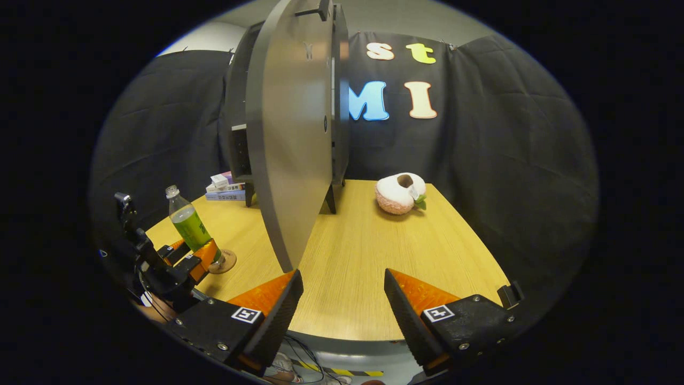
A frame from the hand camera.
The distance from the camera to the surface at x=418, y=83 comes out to 69.3 centimetres.
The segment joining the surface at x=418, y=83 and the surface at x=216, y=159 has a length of 132.8 centimetres.
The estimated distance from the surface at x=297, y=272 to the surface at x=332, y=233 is 30.2 centimetres.
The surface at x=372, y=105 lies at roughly 76.1 centimetres from the camera.
